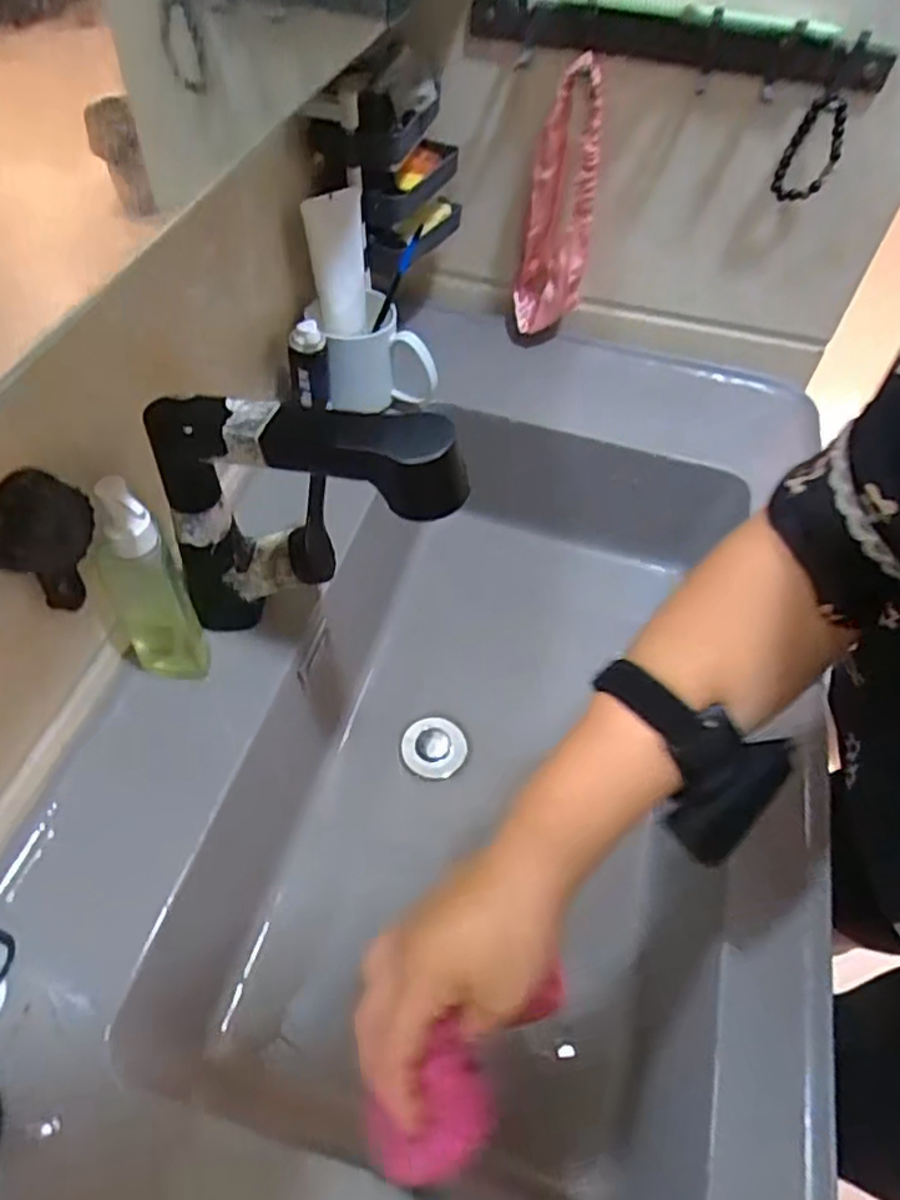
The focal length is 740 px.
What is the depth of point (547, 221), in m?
0.667
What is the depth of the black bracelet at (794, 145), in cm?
60.9
